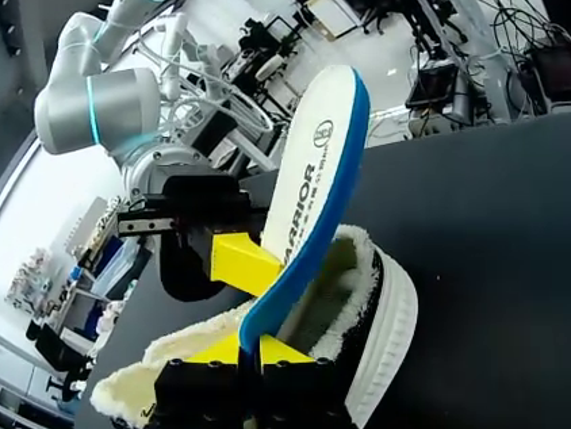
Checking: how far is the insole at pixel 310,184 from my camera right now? 11.5cm
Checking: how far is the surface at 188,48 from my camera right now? 139.3cm
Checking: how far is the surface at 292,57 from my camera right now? 444.8cm
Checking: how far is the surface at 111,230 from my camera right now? 369.8cm
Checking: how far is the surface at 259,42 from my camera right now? 426.1cm
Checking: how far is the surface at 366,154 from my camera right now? 26.9cm
